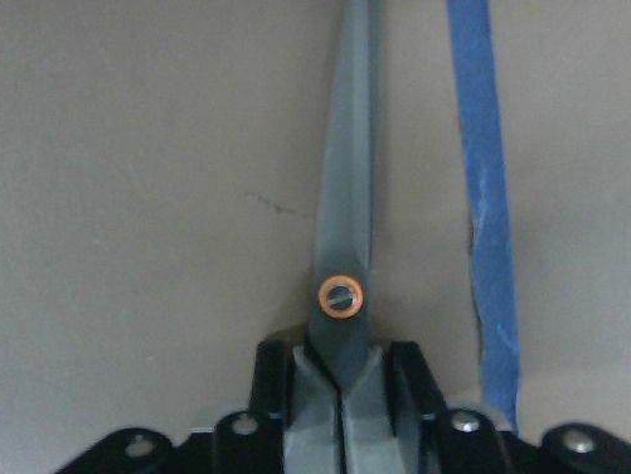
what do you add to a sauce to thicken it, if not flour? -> a cornstarch slurry
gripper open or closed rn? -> It's closed around the scissors.
Does the gap between the lens and the scissors at (346, 199) exceed 300 millimetres? True or false? -> false
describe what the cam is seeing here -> A pair of scissors with an orange ring around the pivot screw sits between black gripper fingers over a plain grayish-tan surface, with a strip of blue tape to the right.
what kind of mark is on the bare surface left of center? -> a faint dark scuff or scratch
